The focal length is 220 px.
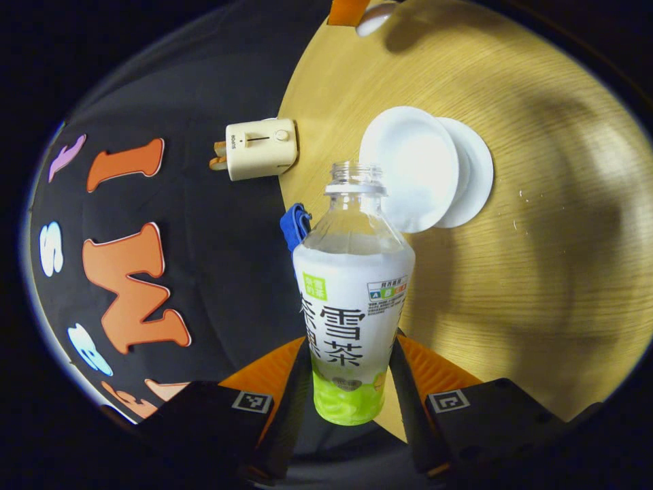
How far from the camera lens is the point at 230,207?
56.0cm

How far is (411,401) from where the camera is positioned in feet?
0.205

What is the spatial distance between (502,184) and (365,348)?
0.148 m

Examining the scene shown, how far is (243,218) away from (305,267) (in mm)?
539

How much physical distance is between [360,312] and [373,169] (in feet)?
0.231

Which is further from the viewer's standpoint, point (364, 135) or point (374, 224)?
point (364, 135)

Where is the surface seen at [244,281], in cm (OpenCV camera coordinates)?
(-21.9, 10.8, 54.2)

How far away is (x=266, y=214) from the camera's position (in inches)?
23.68

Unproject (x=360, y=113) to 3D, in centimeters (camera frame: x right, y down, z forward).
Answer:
(3.8, -19.2, 22.9)

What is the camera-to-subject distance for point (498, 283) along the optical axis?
127mm

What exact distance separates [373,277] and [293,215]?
38.7 cm

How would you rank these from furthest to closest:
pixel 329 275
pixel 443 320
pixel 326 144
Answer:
pixel 326 144, pixel 443 320, pixel 329 275

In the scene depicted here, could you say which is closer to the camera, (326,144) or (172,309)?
(326,144)

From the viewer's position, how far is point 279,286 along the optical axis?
0.578 metres

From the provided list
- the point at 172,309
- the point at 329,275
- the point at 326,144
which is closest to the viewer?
the point at 329,275

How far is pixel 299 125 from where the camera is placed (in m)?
0.408

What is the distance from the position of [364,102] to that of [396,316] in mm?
272

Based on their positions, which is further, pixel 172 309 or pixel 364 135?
pixel 172 309

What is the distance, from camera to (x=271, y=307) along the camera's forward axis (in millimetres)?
562

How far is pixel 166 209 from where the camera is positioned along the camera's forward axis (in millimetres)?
495

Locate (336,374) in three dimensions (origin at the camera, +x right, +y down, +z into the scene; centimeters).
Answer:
(0.3, 8.1, 10.0)

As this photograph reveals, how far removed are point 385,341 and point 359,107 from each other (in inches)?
11.37

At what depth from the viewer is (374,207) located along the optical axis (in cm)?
9.5
